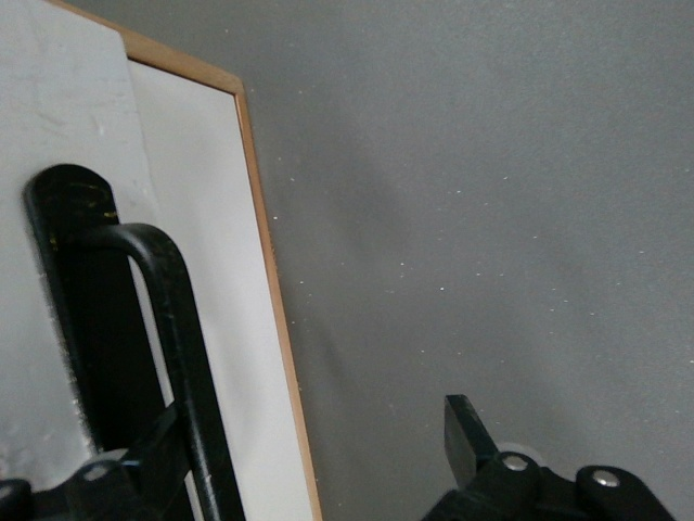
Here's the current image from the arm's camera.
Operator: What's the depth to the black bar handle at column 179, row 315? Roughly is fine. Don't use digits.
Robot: Twelve centimetres.
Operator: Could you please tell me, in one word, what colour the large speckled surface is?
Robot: Grey.
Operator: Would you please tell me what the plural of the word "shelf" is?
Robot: The plural of "shelf" is "shelves".
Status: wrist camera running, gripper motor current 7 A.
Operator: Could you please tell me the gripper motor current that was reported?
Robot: The reported gripper motor current is 7 A.
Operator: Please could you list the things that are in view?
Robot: In view are a black handle, a white panel, a white area with a brown edge, a speckled grey surface and the dark gripper fingers.
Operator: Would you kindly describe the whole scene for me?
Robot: A black handle is fixed to a white panel on the left, with one of the gripper's dark fingers right by it. Behind it is another white area with a brown edge, and a plain grey surface with small pale specks fills the right side. Another dark gripper part with silver-coloured screws is at the lower right.
